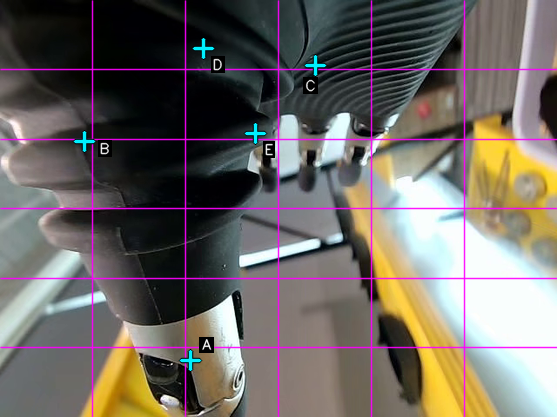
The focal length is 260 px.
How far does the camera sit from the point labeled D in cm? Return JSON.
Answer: {"value_cm": 4.8}
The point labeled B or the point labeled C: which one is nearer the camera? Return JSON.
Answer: {"value": "point labeled B"}
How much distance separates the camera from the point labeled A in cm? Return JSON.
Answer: {"value_cm": 7.4}
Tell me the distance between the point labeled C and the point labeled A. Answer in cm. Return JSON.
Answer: {"value_cm": 9.9}
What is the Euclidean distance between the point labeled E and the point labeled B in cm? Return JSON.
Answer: {"value_cm": 3.5}
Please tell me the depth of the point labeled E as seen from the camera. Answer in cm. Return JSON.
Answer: {"value_cm": 6.4}
